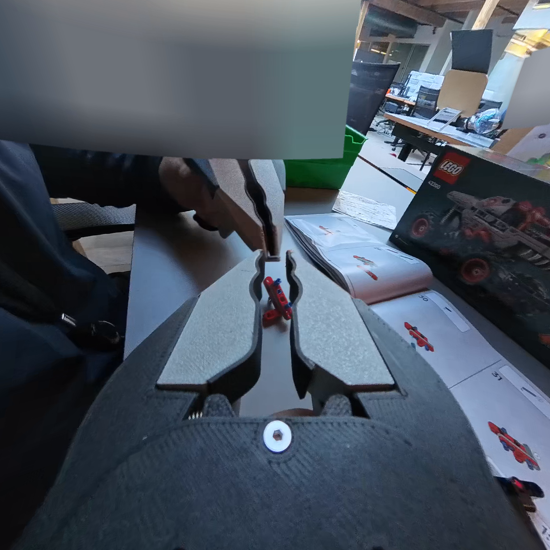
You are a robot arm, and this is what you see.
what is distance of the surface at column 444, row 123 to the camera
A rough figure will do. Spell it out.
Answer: one hundred eighty-five centimetres
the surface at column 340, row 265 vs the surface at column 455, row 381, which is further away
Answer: the surface at column 340, row 265
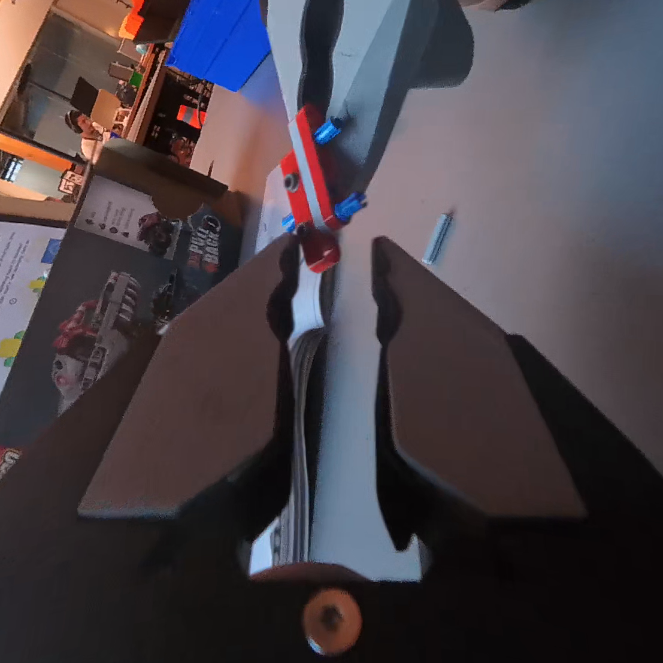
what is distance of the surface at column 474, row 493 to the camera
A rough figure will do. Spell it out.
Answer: seven centimetres
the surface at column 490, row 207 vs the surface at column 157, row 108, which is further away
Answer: the surface at column 157, row 108
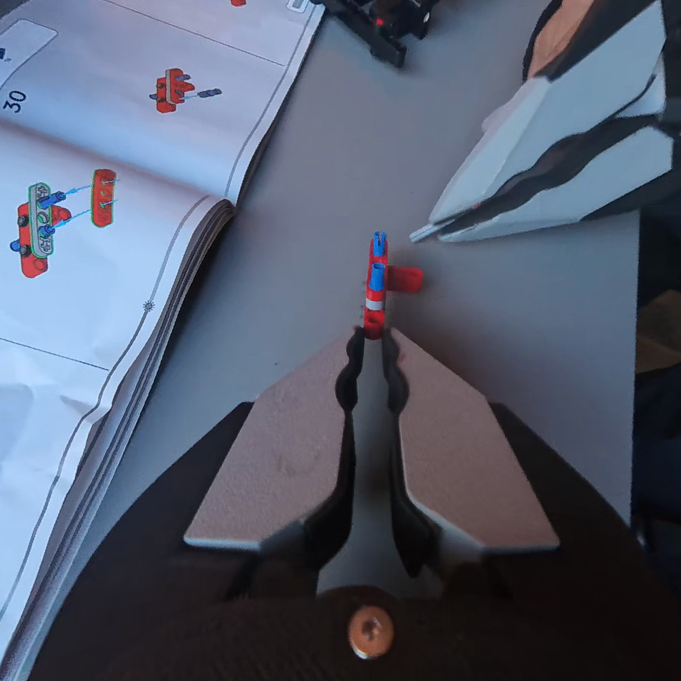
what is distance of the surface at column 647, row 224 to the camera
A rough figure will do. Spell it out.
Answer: twenty-nine centimetres
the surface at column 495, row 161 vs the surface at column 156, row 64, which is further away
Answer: the surface at column 156, row 64
